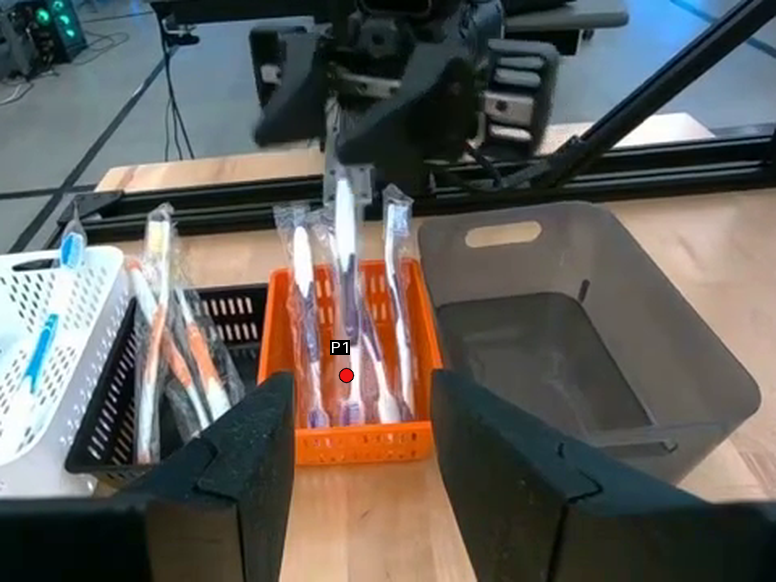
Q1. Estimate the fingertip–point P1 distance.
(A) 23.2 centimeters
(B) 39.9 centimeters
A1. A

